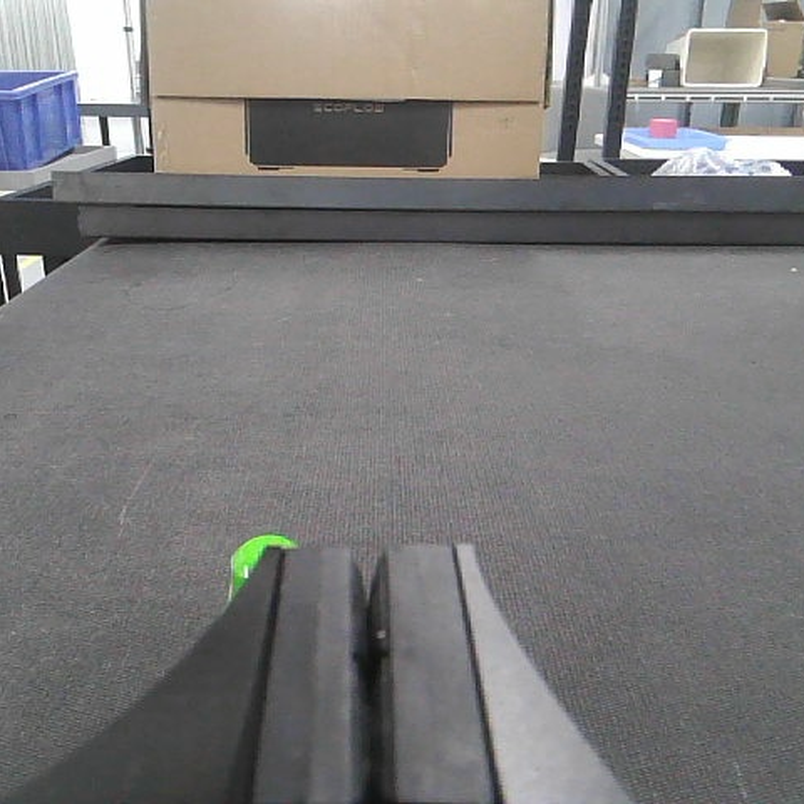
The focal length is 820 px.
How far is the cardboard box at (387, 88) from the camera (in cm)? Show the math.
Real size ≈ 46.5 cm
Edge pixels: (149, 88), (546, 88)
Size in pixels = 546 - 149 = 397 px
Depth = focal length · real size / size in pixels = 820 · 46.5 / 397 = 96.0 cm
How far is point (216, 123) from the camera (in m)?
1.009
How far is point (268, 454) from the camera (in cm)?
49.3
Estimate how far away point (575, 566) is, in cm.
38.6
